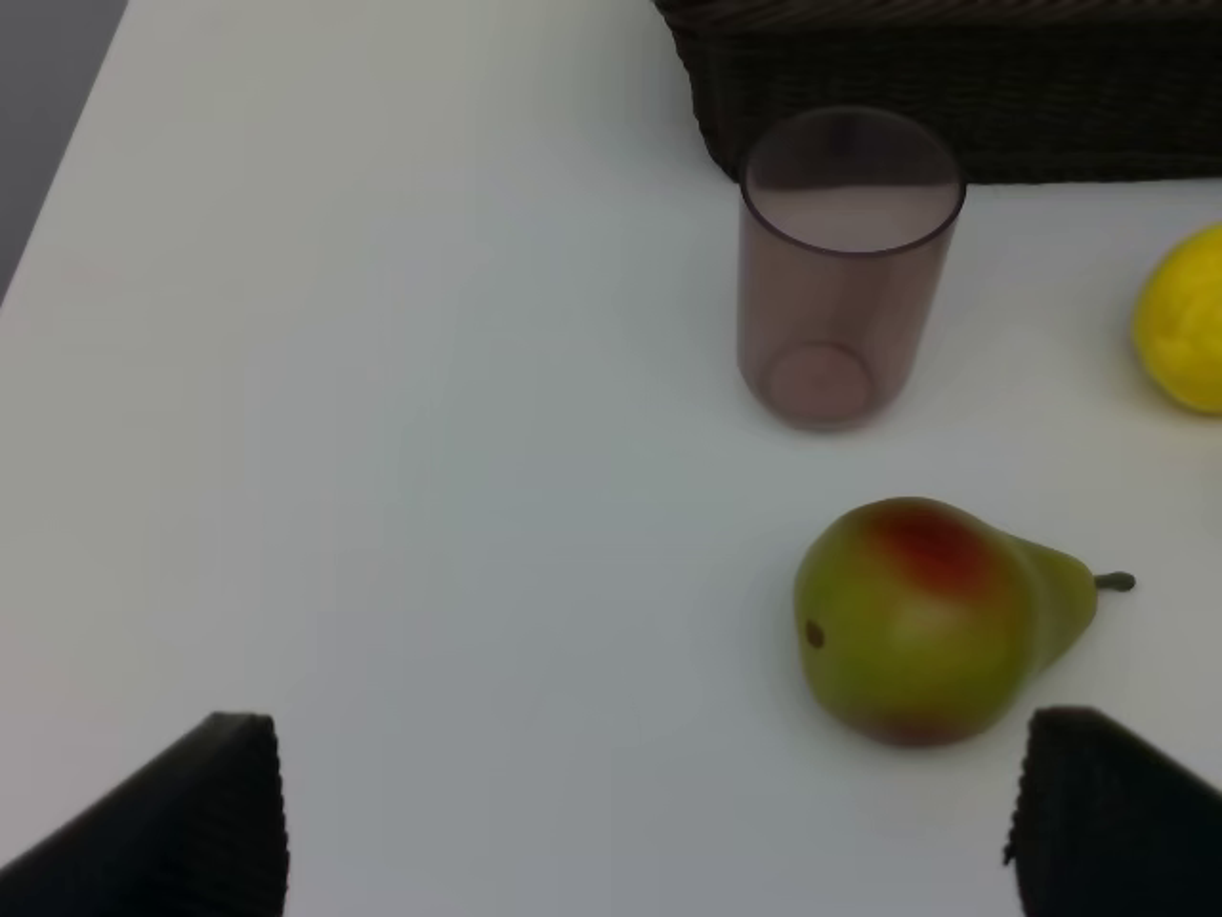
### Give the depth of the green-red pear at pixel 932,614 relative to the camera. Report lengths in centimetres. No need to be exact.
28 cm.

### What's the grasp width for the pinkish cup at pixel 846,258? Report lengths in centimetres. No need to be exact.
6 cm.

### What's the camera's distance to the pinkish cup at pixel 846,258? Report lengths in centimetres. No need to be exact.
30 cm.

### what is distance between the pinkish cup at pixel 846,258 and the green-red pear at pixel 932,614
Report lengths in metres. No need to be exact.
0.09 m.

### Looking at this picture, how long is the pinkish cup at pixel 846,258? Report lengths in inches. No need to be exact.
4 in.

